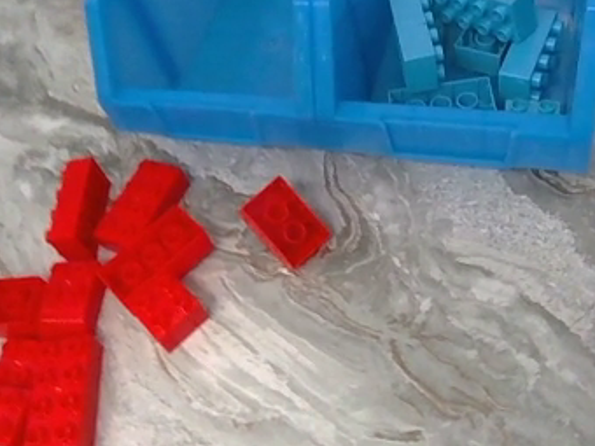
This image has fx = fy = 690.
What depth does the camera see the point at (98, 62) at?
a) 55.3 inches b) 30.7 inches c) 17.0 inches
c
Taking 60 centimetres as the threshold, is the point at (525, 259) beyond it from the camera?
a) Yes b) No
b
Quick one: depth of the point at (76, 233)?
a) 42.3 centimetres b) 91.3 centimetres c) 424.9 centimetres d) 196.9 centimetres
a
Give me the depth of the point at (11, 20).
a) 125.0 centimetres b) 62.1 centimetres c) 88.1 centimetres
b
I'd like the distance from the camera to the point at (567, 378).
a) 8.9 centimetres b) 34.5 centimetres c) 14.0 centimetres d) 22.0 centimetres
b
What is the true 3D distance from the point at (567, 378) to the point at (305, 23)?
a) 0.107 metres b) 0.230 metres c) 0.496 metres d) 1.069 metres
b
